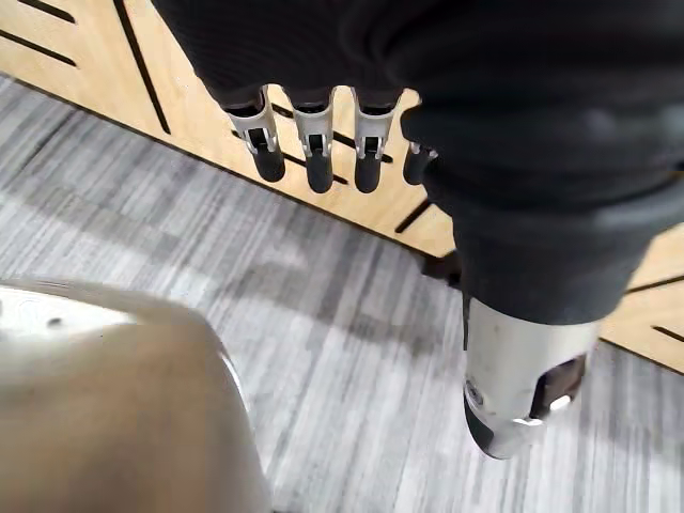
closer to viewer the point at 186,160 vs the point at 621,291: point at 621,291
the point at 10,108 camera range (millimeters): 702
depth to the point at 264,103 (millimeters): 133
